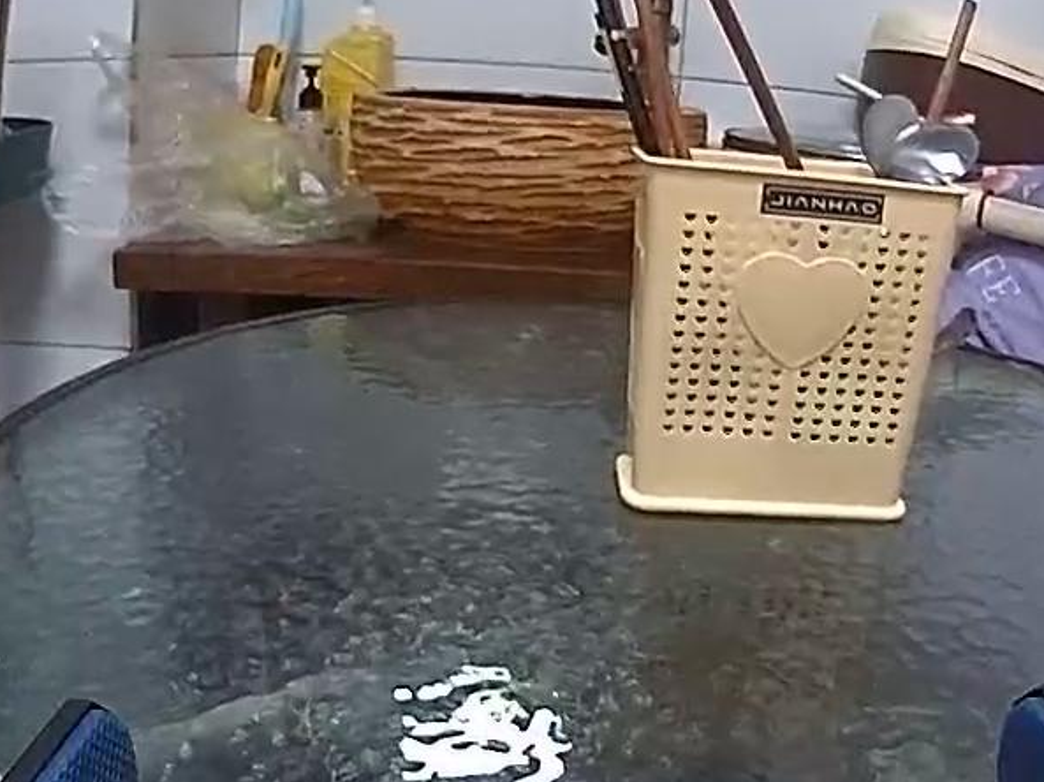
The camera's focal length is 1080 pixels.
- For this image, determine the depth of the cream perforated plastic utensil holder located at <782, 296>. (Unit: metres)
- Estimated at 0.451 metres.
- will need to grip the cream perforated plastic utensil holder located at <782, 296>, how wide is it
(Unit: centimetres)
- Something like 13.5 centimetres.
